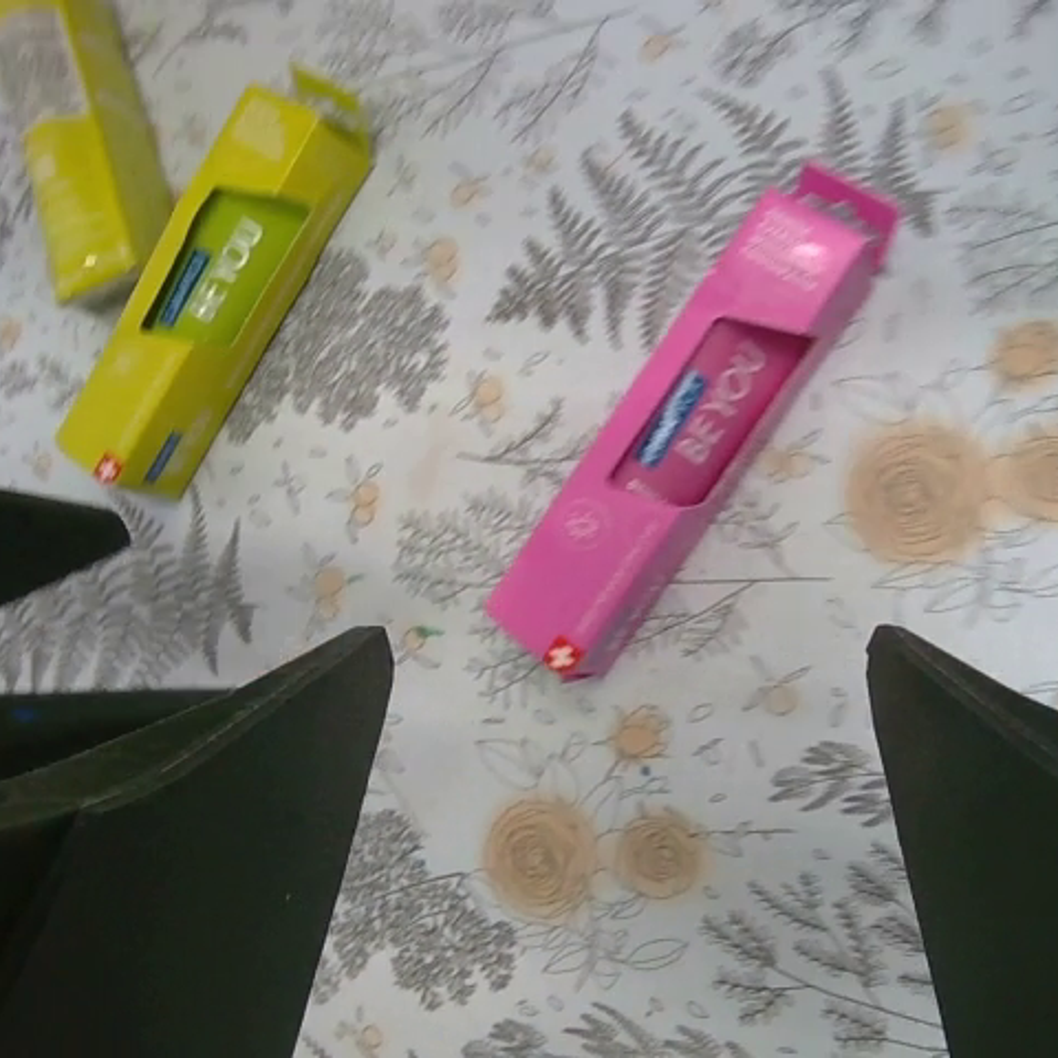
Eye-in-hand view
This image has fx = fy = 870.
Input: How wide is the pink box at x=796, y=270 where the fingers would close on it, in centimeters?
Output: Around 4.4 centimeters across.
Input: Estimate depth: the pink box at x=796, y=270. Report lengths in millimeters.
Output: Around 255 millimeters.
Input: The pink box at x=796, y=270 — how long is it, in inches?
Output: I'd say 7.1 inches.
